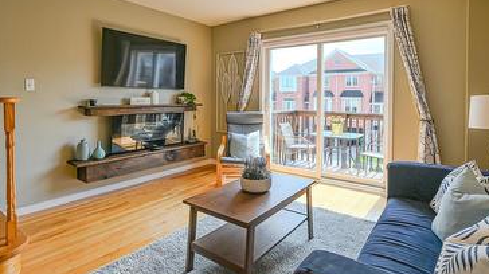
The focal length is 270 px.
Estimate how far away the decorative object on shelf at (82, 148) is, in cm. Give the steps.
Endpoints: (82, 138), (81, 160)
Actual size ~ 24.8 cm
Size in pixels = sqrt((82 - 81)**2 + (160 - 138)**2) = 22 px
Distance = focal length * actual size / size in pixels = 270 * 24.8 / 22 = 304.4 cm
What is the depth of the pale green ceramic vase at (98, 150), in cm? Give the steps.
Endpoints: (98, 140), (98, 160)
Actual size ~ 22.6 cm
Size in pixels = 160 - 140 = 20 px
Distance = focal length * actual size / size in pixels = 270 * 22.6 / 20 = 305.1 cm
